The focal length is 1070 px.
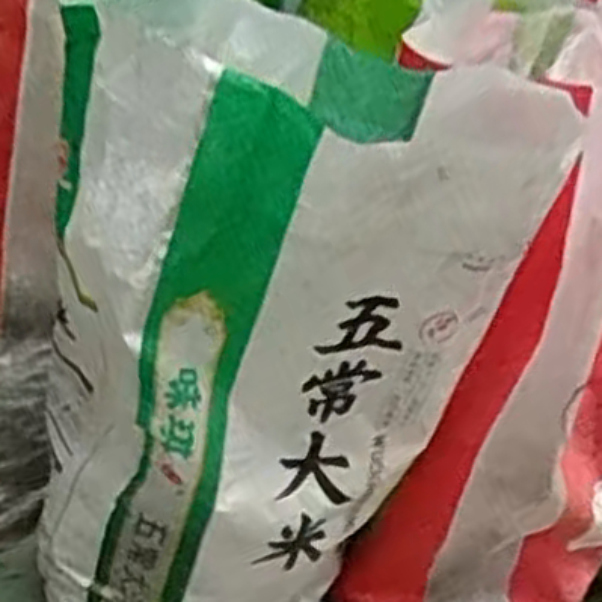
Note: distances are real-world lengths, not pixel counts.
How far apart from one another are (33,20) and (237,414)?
347 millimetres

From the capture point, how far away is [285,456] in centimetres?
85.4

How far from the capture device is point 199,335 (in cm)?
78.9

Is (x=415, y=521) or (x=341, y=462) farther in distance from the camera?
(x=415, y=521)

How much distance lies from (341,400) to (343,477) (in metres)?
0.073

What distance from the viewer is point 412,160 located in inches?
27.65

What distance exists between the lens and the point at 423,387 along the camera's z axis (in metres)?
0.837

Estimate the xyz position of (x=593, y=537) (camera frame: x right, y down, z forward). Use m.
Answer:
(0.271, 0.221, 1.013)

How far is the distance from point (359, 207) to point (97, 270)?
205 mm

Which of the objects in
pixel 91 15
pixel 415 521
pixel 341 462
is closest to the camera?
pixel 91 15

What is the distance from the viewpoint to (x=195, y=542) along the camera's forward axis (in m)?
0.864

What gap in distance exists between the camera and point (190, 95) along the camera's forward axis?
0.715m

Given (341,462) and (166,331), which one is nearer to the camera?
(166,331)

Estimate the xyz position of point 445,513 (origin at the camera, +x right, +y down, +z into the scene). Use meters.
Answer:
(0.134, 0.197, 0.994)

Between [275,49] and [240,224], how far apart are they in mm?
140

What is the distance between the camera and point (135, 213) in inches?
29.86

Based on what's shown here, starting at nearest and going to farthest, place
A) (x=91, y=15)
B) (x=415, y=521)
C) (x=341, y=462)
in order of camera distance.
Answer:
(x=91, y=15), (x=341, y=462), (x=415, y=521)

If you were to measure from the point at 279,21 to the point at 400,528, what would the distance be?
1.532 feet

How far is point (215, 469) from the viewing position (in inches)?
32.60

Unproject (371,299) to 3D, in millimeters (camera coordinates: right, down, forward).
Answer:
(49, 0, 778)

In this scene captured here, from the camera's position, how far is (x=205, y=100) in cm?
71.2

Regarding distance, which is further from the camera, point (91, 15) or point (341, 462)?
point (341, 462)
